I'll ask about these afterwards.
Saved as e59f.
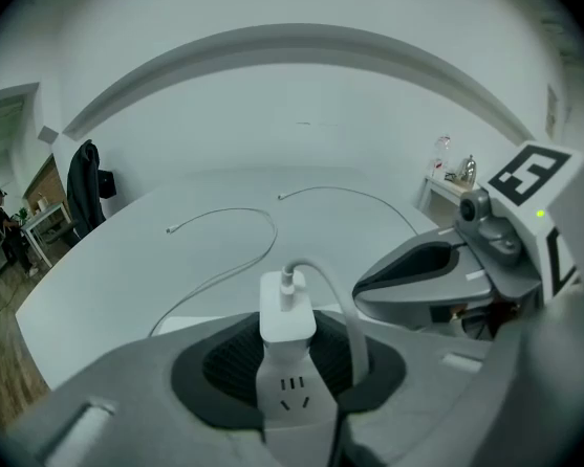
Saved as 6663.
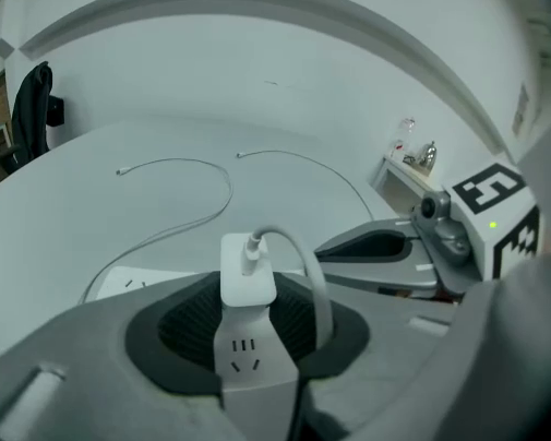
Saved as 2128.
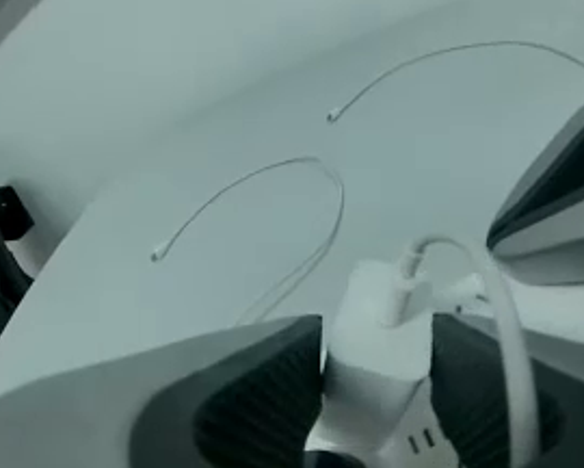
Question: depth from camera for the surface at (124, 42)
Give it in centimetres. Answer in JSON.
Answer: {"result_cm": 95}

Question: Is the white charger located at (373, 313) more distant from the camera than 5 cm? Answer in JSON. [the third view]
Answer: {"result": true}

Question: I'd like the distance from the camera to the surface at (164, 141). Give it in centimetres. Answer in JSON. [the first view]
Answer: {"result_cm": 84}

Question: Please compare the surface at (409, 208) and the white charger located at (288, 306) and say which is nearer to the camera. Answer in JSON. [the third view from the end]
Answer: {"result": "white charger located at (288, 306)"}

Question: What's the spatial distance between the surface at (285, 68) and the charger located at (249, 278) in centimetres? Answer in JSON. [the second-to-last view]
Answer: {"result_cm": 100}

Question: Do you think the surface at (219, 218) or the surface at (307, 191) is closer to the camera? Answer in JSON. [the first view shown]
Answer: {"result": "surface at (219, 218)"}

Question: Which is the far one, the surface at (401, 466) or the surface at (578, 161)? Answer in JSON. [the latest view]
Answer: {"result": "surface at (401, 466)"}

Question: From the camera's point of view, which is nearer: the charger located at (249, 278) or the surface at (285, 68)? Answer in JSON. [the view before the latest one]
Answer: {"result": "charger located at (249, 278)"}

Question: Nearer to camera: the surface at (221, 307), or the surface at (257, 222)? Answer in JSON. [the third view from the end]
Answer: {"result": "surface at (221, 307)"}

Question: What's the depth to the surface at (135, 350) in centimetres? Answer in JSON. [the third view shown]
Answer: {"result_cm": 30}

